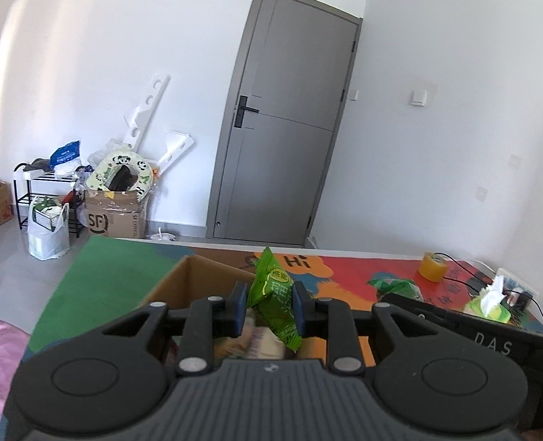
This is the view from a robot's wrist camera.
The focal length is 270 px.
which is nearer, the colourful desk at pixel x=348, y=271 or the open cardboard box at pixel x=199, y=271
open cardboard box

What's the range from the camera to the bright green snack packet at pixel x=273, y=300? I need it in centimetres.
14.1

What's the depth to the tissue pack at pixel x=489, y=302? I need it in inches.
14.5

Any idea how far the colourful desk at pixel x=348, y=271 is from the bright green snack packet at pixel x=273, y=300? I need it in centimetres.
46.1

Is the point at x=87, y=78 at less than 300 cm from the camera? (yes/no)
yes

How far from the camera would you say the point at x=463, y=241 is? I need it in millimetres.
879

